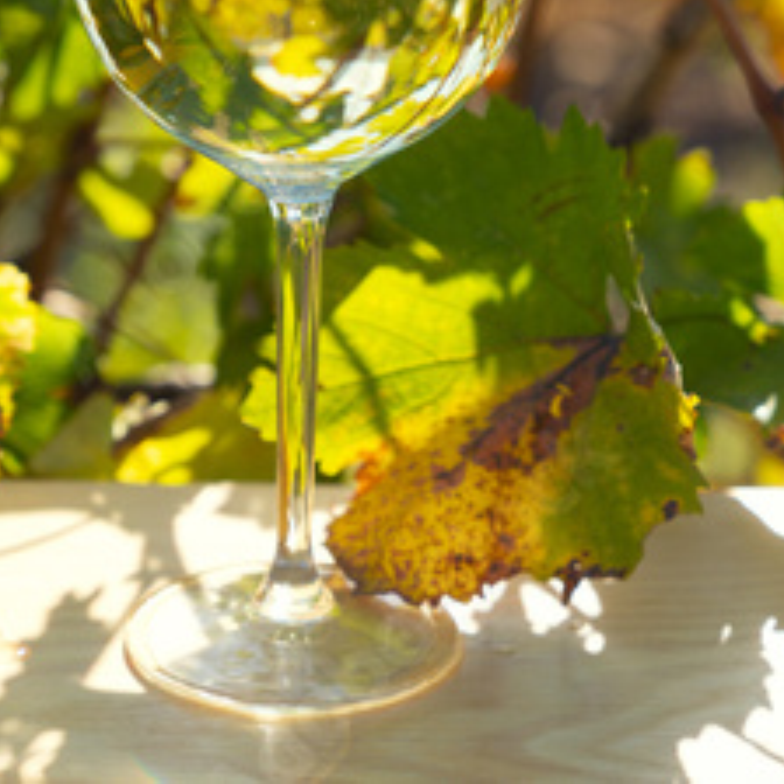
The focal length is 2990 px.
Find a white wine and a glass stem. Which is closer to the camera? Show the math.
White wine: at (302, 5), depth ~ 55.8 cm
Glass stem: at (295, 411), depth ~ 62.2 cm
Depths: 55.8 < 62.2
Closer: white wine
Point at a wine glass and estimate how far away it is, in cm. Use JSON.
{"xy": [299, 36], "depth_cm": 55.9}
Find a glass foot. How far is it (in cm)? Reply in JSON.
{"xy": [285, 656], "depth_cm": 61.2}
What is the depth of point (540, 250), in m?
0.64
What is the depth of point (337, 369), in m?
0.64
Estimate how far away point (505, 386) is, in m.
0.63
